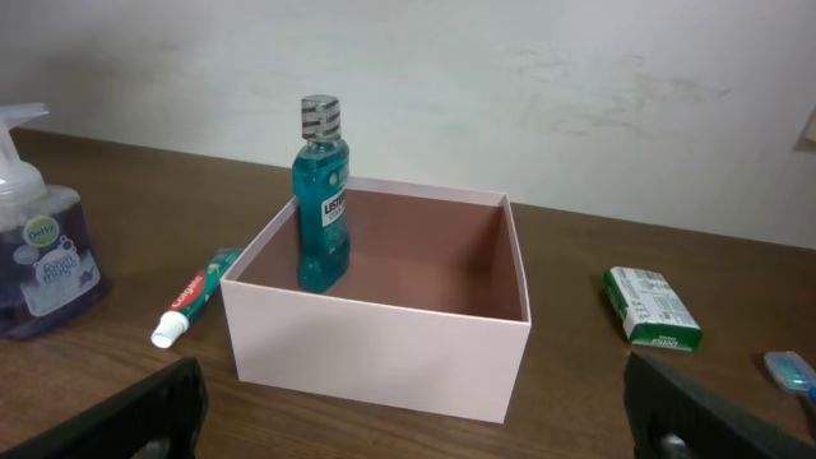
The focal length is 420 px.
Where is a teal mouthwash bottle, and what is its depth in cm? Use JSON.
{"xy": [321, 161], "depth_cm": 33.4}
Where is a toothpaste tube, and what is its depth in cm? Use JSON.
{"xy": [185, 310], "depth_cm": 33.8}
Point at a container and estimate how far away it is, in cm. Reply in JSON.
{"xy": [409, 338], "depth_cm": 25.2}
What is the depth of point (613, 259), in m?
0.492
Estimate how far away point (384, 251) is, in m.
0.444
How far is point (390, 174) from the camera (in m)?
0.646
